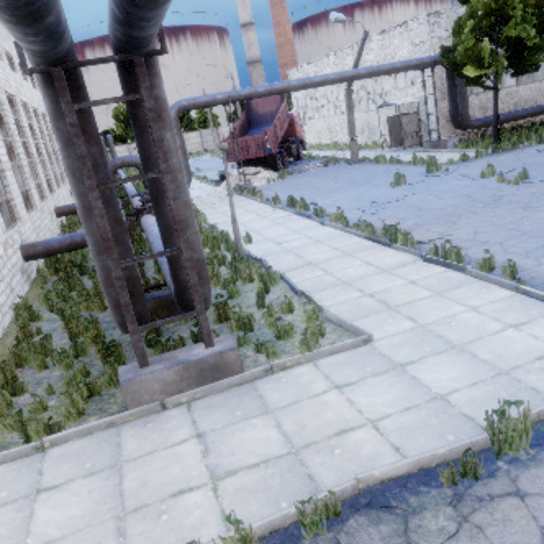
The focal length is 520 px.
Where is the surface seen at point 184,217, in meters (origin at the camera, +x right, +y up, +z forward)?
(-1.28, 0.81, 7.83)

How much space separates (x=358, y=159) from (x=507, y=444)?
29.3 metres

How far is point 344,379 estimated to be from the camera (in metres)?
7.50

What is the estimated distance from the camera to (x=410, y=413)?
6372 millimetres

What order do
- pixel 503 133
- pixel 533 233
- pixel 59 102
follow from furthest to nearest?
pixel 503 133, pixel 533 233, pixel 59 102

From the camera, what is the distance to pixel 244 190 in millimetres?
27948

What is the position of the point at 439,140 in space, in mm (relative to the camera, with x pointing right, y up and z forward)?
(10161, 7913, 31260)

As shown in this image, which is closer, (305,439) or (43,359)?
(305,439)

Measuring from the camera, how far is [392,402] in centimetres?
669

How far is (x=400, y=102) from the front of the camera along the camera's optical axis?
113 ft

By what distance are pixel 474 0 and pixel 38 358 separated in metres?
26.2

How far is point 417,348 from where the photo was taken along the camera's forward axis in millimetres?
7957

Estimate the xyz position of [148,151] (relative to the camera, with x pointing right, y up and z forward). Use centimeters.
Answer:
(-173, 170, 752)

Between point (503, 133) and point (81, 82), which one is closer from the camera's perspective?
point (81, 82)

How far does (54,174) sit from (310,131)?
27375 mm

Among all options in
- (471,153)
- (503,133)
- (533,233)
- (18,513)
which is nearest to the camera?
(18,513)

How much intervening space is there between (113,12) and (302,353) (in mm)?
5292

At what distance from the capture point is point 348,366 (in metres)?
7.85

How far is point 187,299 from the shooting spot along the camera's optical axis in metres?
8.25

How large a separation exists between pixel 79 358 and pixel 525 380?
7240mm

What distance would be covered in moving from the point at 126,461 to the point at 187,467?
0.91 metres

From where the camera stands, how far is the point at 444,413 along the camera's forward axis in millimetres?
6228
